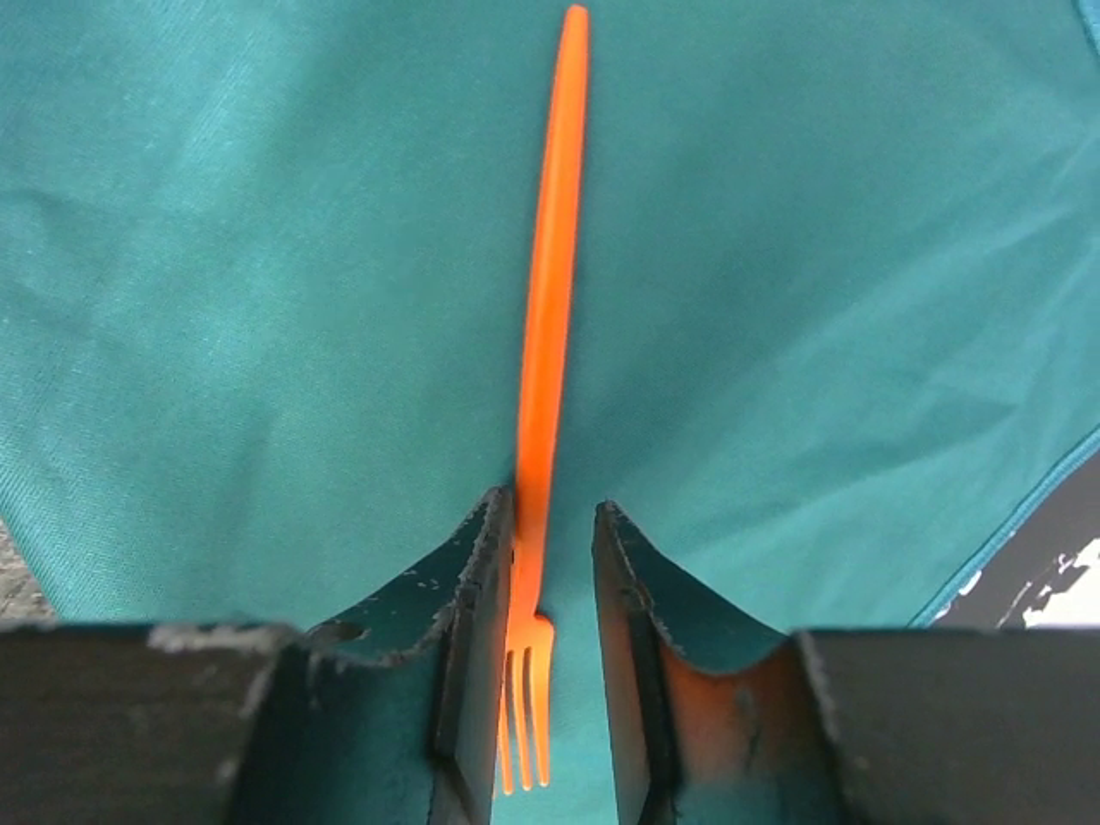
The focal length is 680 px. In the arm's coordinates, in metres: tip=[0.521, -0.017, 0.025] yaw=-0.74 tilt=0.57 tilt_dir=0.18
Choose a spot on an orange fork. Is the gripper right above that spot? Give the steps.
Orange fork: pixel (528, 643)
Going straight down, the gripper lands at: (541, 496)
Gap right in the picture ≈ -0.003 m
Gap up in the picture ≈ -0.044 m
Picture right, in the arm's axes = (cos(yaw), sin(yaw)) = (cos(-0.74), sin(-0.74)) = (0.738, -0.674)
Picture up, in the arm's axes = (-sin(yaw), cos(yaw)) = (0.674, 0.738)
Move = gap right × picture right + gap up × picture up = -0.003 × (0.738, -0.674) + (-0.044) × (0.674, 0.738) = (-0.032, -0.030) m
New position = tip + move = (0.521, -0.017) + (-0.032, -0.030) = (0.489, -0.047) m
Length of the move = √((-0.032)² + (-0.030)²) = 0.044 m
Lined up (within 0.02 m)? 0.044 ≥ 0.02, so no
